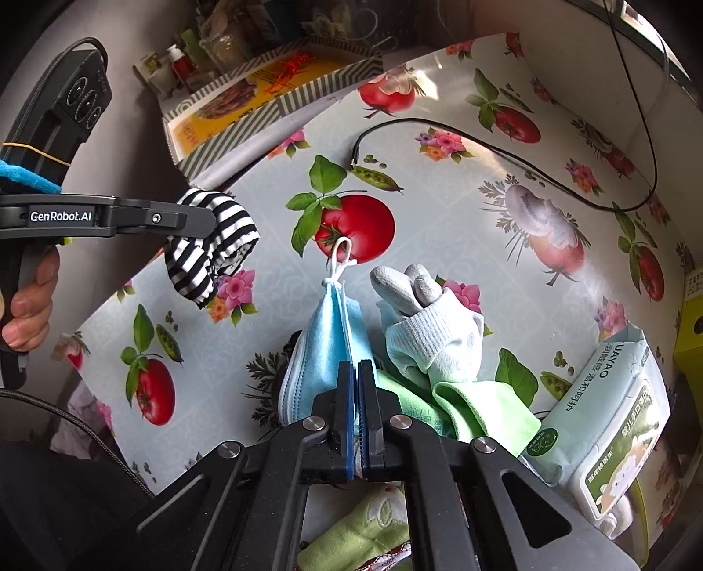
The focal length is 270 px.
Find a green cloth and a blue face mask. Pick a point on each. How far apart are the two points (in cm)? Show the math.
Green cloth: pixel (479, 409), depth ≈ 11.9 cm
Blue face mask: pixel (325, 352), depth ≈ 13.8 cm
Gap in the image plane ≈ 8.4 cm
Depth gap = 13.8 − 11.9 = 1.9 cm
Straight-line distance = √(gap in the image plane² + depth gap²) = √(8.4² + 1.9²) = 8.6 cm
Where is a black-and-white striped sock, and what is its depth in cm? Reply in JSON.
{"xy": [211, 246], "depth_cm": 15.0}
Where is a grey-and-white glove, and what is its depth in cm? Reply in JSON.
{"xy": [431, 325], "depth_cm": 13.4}
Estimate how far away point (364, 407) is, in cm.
9.0
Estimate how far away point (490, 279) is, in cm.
19.1
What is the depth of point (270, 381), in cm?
19.6
